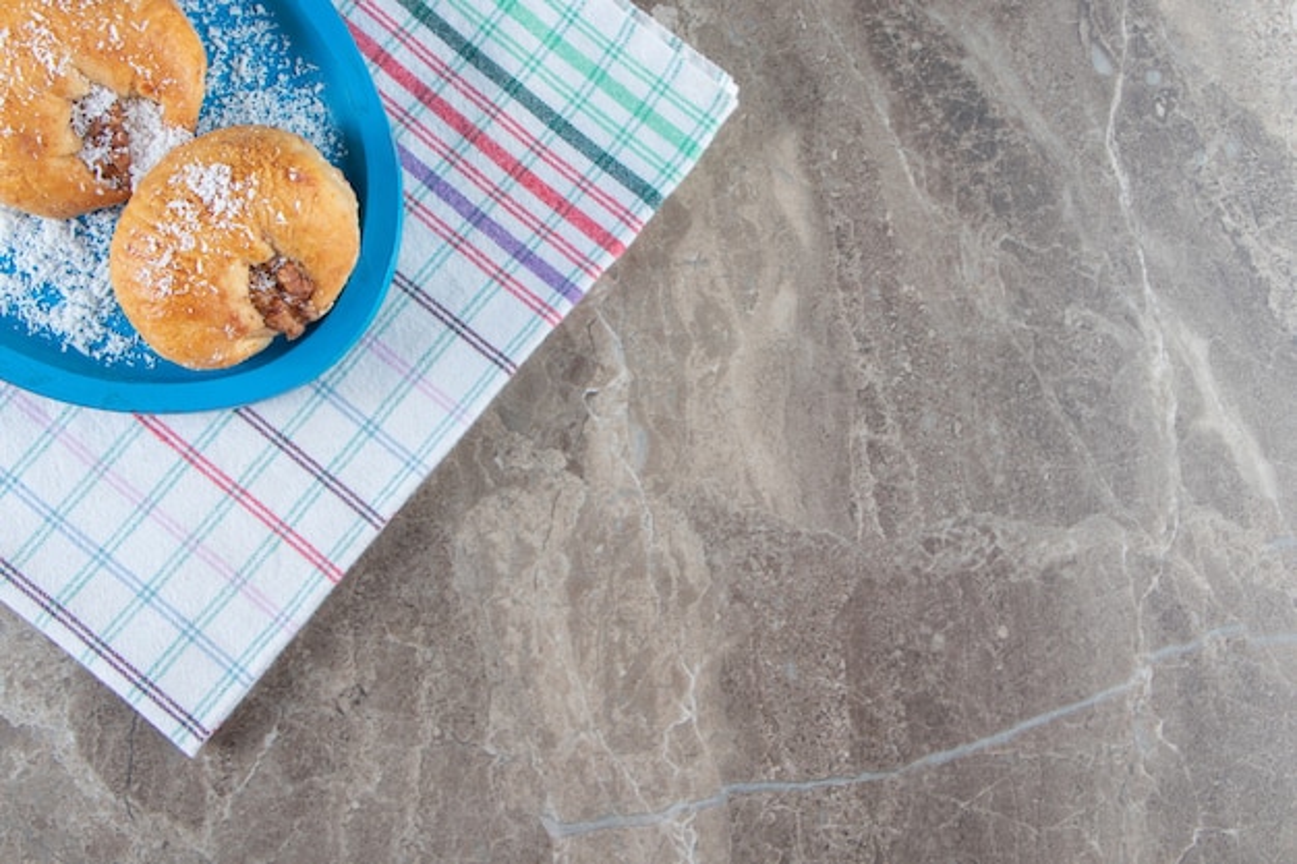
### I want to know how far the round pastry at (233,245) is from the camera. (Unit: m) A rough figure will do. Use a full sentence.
In this image, the depth of the round pastry at (233,245) is roughly 0.56 m.

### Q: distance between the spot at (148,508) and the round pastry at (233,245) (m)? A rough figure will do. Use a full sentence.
The straight-line distance between the spot at (148,508) and the round pastry at (233,245) is 0.13 m.

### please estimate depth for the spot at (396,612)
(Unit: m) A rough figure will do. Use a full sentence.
From the lens, the spot at (396,612) is about 0.66 m away.

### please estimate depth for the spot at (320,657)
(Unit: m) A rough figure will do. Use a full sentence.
The scene depth at the spot at (320,657) is 0.66 m.

